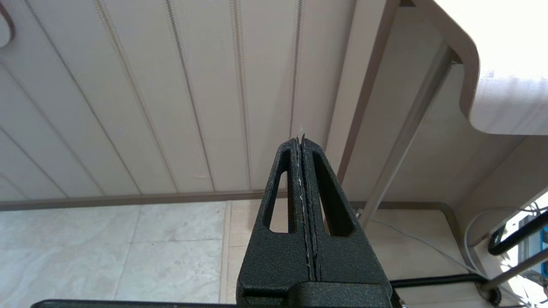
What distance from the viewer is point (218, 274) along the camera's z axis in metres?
0.743

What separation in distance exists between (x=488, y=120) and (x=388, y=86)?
0.380 m

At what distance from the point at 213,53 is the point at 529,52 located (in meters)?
0.477

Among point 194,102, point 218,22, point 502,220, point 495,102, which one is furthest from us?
point 502,220

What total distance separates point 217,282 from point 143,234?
0.269m

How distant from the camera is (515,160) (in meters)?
0.671

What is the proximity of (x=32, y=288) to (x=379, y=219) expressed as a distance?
0.991m

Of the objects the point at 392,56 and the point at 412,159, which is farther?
the point at 412,159

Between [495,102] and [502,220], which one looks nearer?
[495,102]

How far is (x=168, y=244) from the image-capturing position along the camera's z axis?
2.609 ft

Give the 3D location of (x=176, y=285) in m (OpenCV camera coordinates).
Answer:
(-0.254, 0.336, 0.724)

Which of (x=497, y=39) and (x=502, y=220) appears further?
(x=502, y=220)

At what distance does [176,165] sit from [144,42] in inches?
13.70

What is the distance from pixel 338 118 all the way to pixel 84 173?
0.700 meters

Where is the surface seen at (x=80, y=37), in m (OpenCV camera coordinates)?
(-0.354, -0.217, 0.510)

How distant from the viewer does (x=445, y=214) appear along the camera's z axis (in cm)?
88.3

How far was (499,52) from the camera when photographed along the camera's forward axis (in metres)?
0.207

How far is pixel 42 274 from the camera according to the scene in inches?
29.68

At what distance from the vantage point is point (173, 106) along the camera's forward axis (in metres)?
0.634

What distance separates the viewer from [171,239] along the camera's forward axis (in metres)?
0.807

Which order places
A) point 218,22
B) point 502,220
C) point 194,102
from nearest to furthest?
point 218,22 → point 194,102 → point 502,220

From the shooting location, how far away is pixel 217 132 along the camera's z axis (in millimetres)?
702

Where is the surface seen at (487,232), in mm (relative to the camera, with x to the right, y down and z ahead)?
(591, 209, 767)
